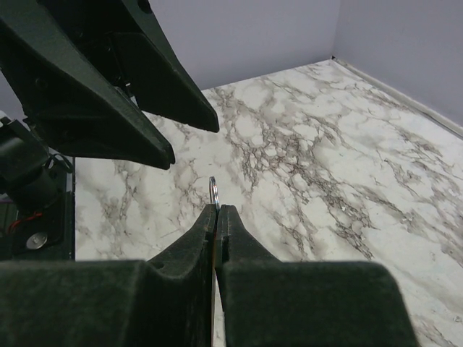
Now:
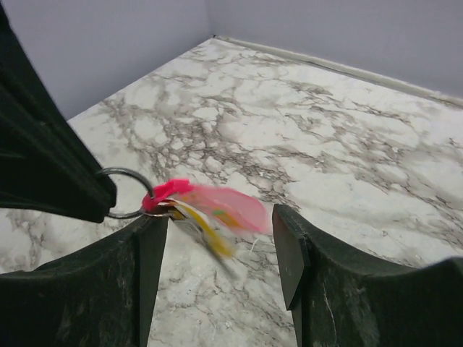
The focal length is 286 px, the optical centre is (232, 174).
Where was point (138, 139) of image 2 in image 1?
[236, 134]
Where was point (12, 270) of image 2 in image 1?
[106, 207]
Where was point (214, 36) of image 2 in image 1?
[333, 58]
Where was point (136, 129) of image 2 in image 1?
[237, 123]
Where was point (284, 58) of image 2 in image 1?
[400, 101]
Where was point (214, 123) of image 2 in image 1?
[311, 144]
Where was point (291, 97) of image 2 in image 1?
[396, 145]
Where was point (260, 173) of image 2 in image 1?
[342, 208]
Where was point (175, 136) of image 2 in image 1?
[271, 143]
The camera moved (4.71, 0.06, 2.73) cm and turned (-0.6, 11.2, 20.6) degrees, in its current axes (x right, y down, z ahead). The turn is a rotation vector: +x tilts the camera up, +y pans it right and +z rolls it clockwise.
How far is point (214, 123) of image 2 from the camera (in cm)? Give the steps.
Match in image 1: (311, 144)
Lens distortion: small
Without the rotation = (311, 144) rotated by (0.6, -11.2, -20.6) degrees = (239, 127)
Parallax in x = 239 − 214 = 25 px
Pixels from centre = 239 − 232 = 7 px
Depth = (focal length × move right − pixels from centre × move ahead) / parallax = (286 × 4.71 − 7 × 2.73) / 25 = (1347.06 − 19.11) / 25 = 1327.95 / 25 = 53.1 cm
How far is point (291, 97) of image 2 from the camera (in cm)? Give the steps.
Match in image 1: (396, 145)
Lens distortion: small
Without the rotation = (396, 145) rotated by (0.6, -11.2, -20.6) degrees = (311, 102)
Parallax in x = 311 − 291 = 20 px
Pixels from centre = 311 − 232 = 79 px
Depth = (focal length × move right − pixels from centre × move ahead) / parallax = (286 × 4.71 − 79 × 2.73) / 20 = (1347.06 − 215.67) / 20 = 1131.39 / 20 = 56.6 cm
